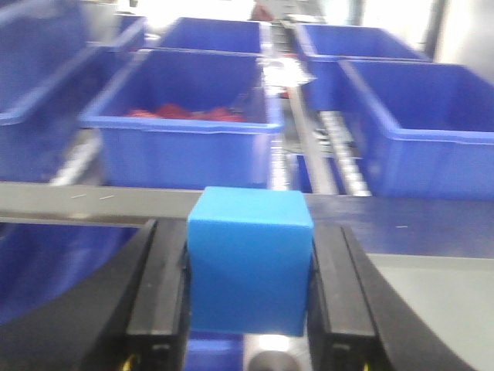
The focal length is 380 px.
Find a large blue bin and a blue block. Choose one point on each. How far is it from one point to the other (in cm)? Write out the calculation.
Large blue bin: at (419, 119), depth: about 109.2 cm
Blue block: at (249, 239), depth: about 10.3 cm
Offset in the image plane: about 53.8 cm
Depth offset = 109.2 - 10.3 = 98.9 cm
Total distance = sqrt(offset in the image plane^2 + depth offset^2) = sqrt(53.8^2 + 98.9^2) = 112.6 cm
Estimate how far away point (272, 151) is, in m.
0.718
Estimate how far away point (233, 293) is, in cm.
11.0
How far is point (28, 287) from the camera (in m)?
1.162
